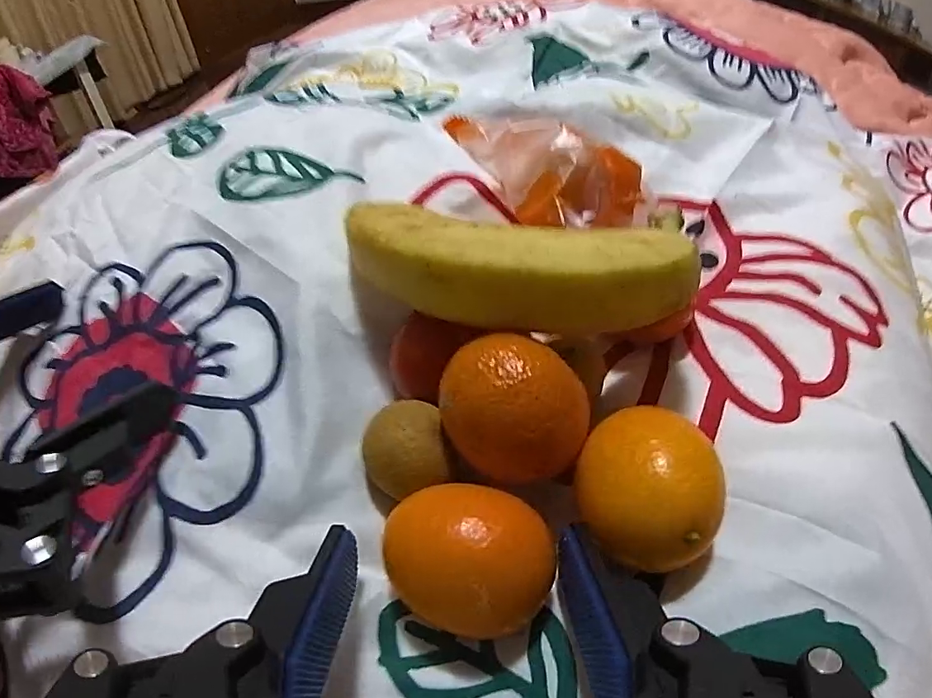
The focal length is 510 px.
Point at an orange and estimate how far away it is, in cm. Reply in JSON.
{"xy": [470, 559], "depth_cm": 10.9}
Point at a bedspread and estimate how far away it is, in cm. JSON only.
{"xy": [834, 522], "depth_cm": 10.8}
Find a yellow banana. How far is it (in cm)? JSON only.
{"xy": [520, 275], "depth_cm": 12.2}
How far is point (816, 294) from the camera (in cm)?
16.2
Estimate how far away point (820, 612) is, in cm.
9.4
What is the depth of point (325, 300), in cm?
16.8
